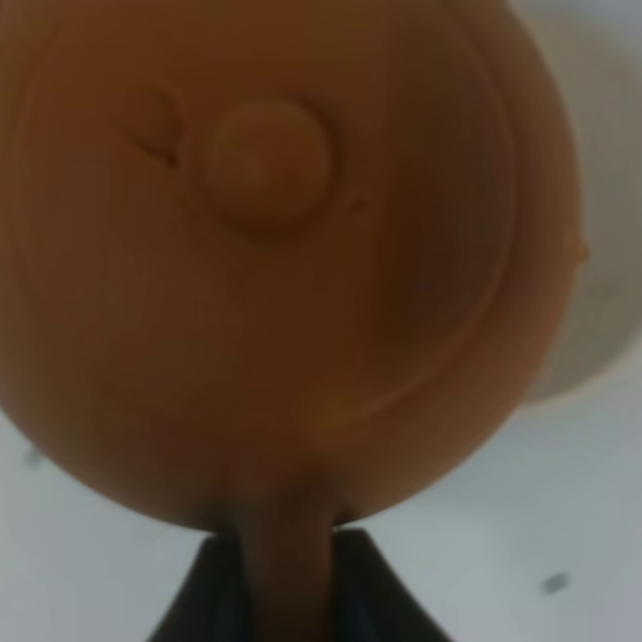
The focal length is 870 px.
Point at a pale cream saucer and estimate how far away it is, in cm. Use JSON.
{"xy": [620, 277], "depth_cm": 25.7}
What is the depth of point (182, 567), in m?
0.249
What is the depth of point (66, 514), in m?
0.245
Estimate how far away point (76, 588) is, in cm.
24.6
